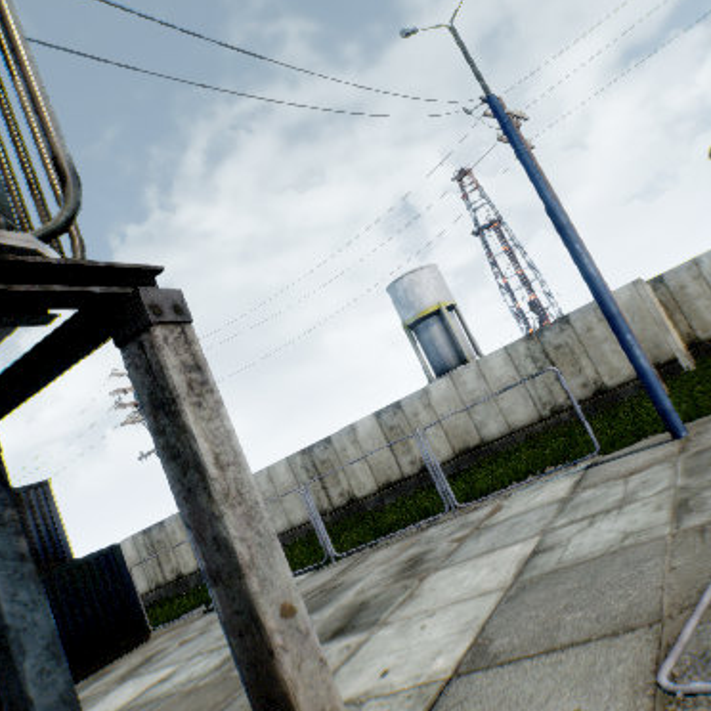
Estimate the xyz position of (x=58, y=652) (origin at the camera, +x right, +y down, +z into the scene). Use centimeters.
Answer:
(-205, 204, 447)

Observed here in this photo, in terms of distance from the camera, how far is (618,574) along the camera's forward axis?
6.20m

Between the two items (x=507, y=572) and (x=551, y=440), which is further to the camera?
(x=551, y=440)

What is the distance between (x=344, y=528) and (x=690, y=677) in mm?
19541

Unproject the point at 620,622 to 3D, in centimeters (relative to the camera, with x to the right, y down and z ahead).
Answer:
(220, 219, 516)

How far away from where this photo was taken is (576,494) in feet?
35.3

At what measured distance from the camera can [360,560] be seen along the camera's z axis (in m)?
14.9

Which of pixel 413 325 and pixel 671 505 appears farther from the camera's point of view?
pixel 413 325

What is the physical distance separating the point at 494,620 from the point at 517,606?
291mm

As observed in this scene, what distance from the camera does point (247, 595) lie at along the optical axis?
10.7ft

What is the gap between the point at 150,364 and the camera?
3.49 metres

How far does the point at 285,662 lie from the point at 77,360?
2366 millimetres

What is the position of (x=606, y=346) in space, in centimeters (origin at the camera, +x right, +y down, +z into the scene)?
(852, -33, 2043)

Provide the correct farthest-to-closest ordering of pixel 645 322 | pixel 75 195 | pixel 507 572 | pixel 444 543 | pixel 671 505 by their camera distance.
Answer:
pixel 645 322, pixel 444 543, pixel 507 572, pixel 671 505, pixel 75 195

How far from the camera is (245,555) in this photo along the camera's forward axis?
328cm

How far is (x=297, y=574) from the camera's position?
58.6 feet

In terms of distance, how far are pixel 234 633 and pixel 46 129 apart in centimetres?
293

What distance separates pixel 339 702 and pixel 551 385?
19.4m

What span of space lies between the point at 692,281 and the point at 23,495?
24291 millimetres

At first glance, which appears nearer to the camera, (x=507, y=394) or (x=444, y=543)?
(x=444, y=543)

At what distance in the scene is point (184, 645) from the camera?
1494 cm

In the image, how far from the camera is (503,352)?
22.2 m

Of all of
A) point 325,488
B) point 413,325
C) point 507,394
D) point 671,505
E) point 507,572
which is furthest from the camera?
point 413,325
